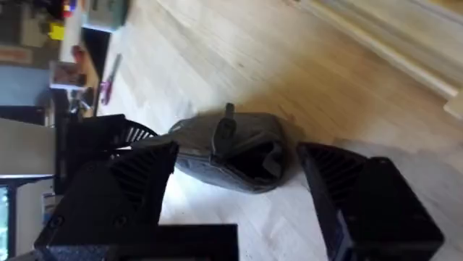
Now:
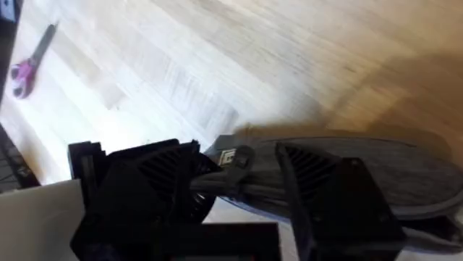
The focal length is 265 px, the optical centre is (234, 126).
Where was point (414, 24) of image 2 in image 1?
[270, 28]
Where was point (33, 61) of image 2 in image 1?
[110, 79]
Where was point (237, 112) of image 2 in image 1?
[192, 103]
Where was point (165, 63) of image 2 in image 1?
[163, 73]
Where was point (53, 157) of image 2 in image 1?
hidden
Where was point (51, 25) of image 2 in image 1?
[118, 54]
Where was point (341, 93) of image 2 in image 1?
[238, 84]
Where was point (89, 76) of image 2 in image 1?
[132, 86]
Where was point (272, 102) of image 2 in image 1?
[207, 94]
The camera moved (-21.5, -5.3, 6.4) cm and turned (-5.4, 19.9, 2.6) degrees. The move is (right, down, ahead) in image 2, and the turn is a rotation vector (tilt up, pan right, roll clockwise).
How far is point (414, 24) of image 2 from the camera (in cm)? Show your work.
Same point in image 1: (270, 28)
Lens distortion: small
With the camera's turn undone = (270, 28) rotated by (5.4, -19.9, -2.6) degrees = (171, -3)
Shift in x = 171 − 414 = -243 px
Pixels from centre = 171 − 234 = -63 px
Depth = (focal length × move right − pixels from centre × move ahead) / shift = (265 × (-21.5) − (-63) × 6.4) / (-243) = (-5697.5 − (-403.2)) / (-243) = -5294.3 / (-243) = 21.8 cm
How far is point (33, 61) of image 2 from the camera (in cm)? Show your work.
Same point in image 1: (110, 79)
Lens distortion: small
With the camera's turn undone = (110, 79) rotated by (5.4, -19.9, -2.6) degrees = (-40, 45)
Shift in x = -40 − 33 = -73 px
Pixels from centre = -40 − 234 = -274 px
Depth = (focal length × move right − pixels from centre × move ahead) / shift = (265 × (-21.5) − (-274) × 6.4) / (-73) = (-5697.5 − (-1753.6)) / (-73) = -3943.9 / (-73) = 54.0 cm
